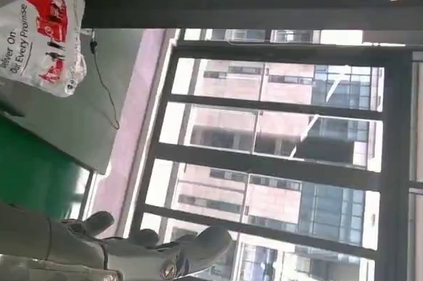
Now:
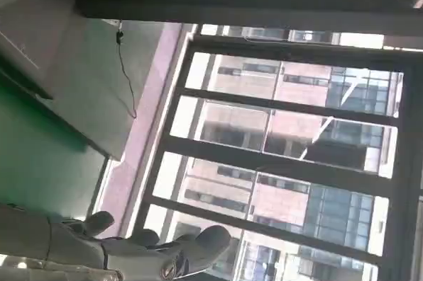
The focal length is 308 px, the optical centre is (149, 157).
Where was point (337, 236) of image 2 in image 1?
[332, 231]
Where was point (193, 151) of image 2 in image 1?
[184, 156]
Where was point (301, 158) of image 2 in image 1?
[291, 157]
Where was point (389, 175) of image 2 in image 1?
[377, 169]
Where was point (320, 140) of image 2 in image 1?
[308, 138]
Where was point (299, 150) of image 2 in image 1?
[289, 149]
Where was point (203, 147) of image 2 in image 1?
[193, 152]
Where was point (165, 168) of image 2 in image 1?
[156, 176]
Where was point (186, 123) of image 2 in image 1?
[175, 129]
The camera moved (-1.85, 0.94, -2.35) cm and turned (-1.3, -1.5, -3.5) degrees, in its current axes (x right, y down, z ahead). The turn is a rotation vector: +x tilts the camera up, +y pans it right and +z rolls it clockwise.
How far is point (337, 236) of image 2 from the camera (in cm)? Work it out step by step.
Same point in image 1: (332, 231)
Lens distortion: small
Without the rotation = (332, 231) rotated by (1.3, 1.5, 3.5) degrees = (337, 236)
Shift in x = 337 - 337 = 0 px, too small to triangulate
Depth by eye ≈ 265.9 cm
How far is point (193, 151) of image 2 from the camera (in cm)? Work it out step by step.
Same point in image 1: (184, 156)
Lens distortion: small
Without the rotation = (184, 156) rotated by (1.3, 1.5, 3.5) degrees = (192, 151)
Shift in x = 192 - 193 = -1 px, too small to triangulate
Depth by eye ≈ 333.1 cm
